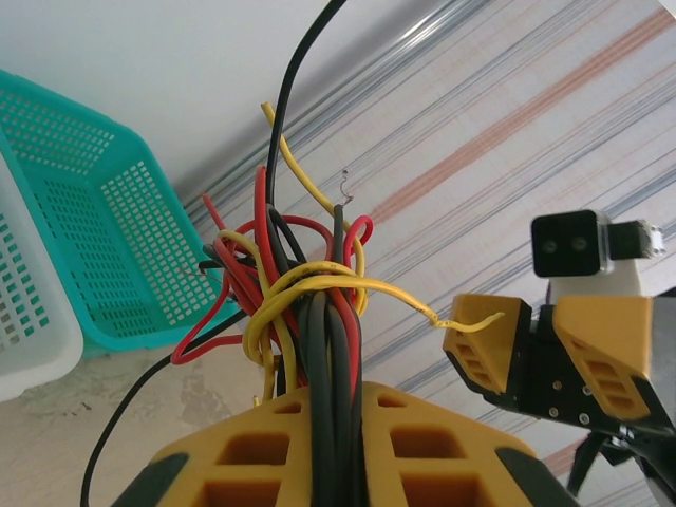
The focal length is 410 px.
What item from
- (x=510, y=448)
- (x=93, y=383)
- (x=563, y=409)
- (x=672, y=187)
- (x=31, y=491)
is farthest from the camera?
(x=672, y=187)

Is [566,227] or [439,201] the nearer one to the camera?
[566,227]

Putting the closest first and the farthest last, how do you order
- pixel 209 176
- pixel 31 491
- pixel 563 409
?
1. pixel 563 409
2. pixel 31 491
3. pixel 209 176

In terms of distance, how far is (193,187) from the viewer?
35.99 inches

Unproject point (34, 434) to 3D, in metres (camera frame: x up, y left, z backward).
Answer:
(-0.165, 0.269, -0.366)

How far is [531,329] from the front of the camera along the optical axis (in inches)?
9.84

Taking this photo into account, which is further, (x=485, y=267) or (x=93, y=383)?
(x=485, y=267)

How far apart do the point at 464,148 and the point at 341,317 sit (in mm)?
753

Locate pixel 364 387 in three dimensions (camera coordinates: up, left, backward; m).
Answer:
(-0.029, -0.007, -0.087)

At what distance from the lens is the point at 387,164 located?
0.806 m

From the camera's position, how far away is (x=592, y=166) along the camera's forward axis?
2.318ft

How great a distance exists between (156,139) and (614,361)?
0.785 meters

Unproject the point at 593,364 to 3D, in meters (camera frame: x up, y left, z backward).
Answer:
(-0.048, -0.109, -0.171)

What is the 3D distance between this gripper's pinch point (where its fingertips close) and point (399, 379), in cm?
71.0

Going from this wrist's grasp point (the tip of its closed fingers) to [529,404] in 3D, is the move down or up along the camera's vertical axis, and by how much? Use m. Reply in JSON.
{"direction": "down", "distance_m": 0.053}

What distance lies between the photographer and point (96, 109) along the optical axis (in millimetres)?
630

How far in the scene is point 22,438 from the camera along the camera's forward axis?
35.6 cm

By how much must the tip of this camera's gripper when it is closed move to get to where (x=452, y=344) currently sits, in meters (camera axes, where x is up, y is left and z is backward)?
(-0.017, -0.064, -0.130)

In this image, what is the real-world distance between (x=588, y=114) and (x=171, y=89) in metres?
0.717

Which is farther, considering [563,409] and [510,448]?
[563,409]

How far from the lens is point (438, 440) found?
0.233 ft

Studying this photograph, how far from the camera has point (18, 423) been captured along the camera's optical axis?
36.0 cm

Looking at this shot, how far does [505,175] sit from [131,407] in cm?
68.7

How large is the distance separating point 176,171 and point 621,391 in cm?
87.5

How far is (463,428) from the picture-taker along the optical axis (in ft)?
0.229

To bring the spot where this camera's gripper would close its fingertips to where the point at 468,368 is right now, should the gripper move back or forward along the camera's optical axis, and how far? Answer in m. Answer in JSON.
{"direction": "forward", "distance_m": 0.136}

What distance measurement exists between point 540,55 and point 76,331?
2.727ft
